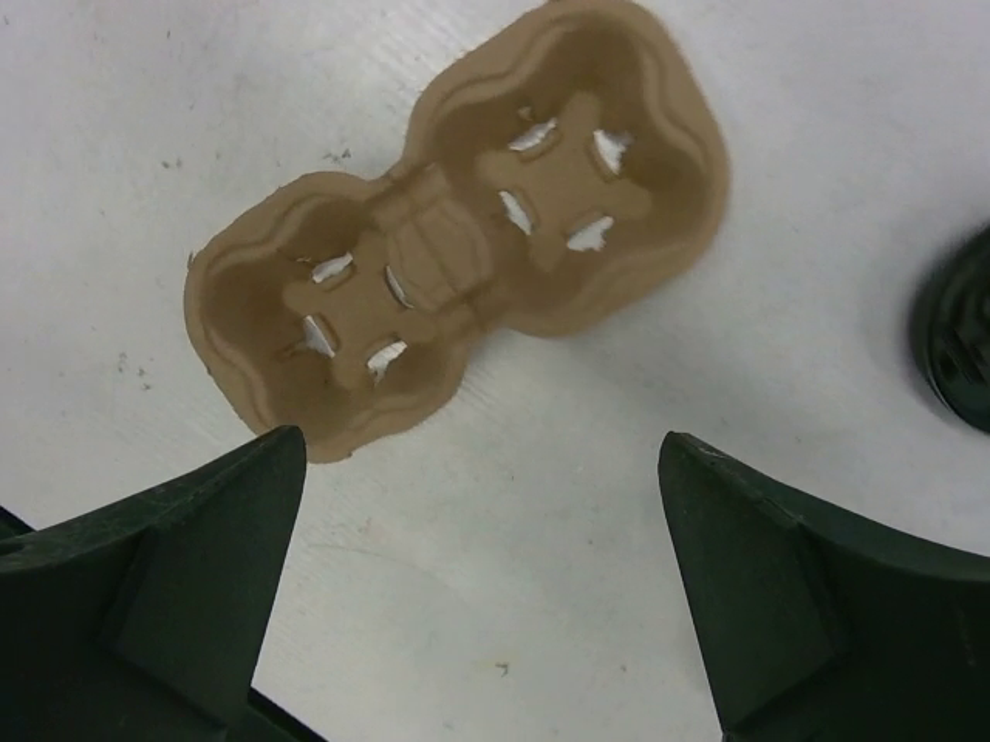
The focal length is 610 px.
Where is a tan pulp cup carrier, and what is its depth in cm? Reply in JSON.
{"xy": [424, 255], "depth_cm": 22.4}
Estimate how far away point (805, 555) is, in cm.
8.2
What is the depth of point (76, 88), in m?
0.27
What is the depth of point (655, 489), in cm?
28.2
